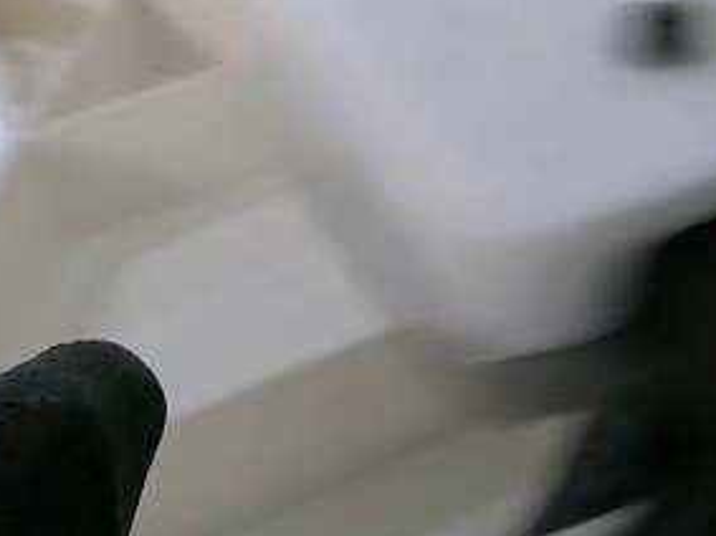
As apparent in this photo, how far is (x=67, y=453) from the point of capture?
0.08m

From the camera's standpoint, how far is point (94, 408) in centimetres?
8.5

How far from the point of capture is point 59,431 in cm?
7.9

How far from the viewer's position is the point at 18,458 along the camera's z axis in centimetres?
7.4
